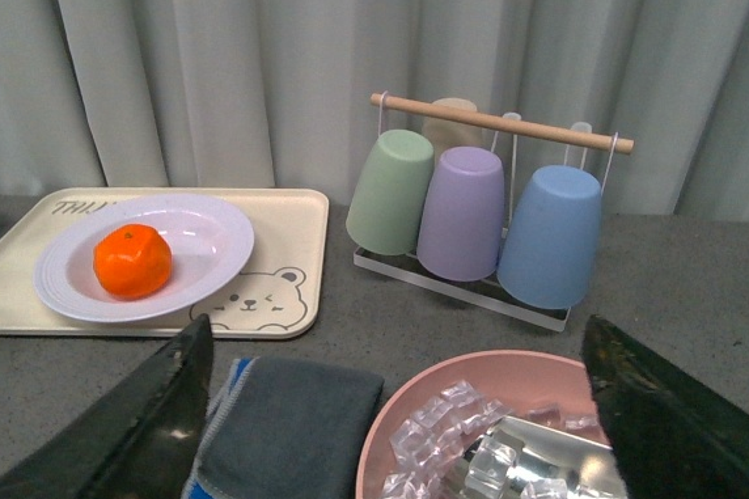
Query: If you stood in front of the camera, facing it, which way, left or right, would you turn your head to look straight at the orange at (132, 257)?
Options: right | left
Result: right
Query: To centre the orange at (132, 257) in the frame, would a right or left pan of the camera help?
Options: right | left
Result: left
